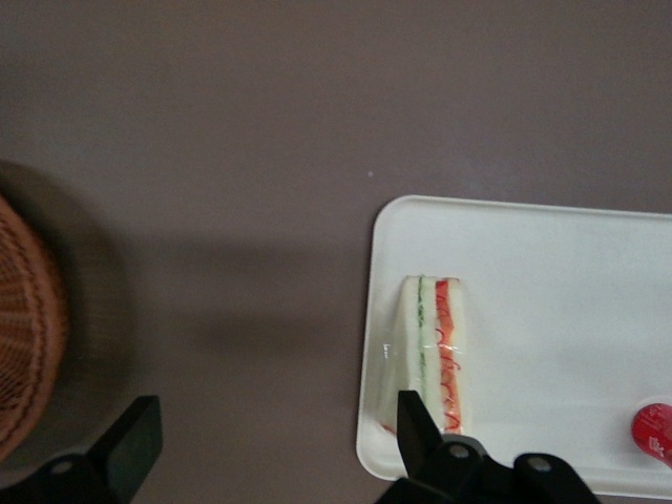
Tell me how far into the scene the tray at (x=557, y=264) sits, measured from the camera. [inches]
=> 14.5 in.
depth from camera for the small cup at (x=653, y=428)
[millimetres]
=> The depth is 367 mm.
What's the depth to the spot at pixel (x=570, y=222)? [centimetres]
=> Roughly 36.3 cm from the viewpoint.
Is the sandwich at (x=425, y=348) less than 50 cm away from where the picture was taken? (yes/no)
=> yes
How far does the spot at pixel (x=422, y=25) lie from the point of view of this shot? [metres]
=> Maybe 0.351 m.
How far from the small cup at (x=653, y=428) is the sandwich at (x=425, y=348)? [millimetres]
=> Roughly 236 mm in a straight line.
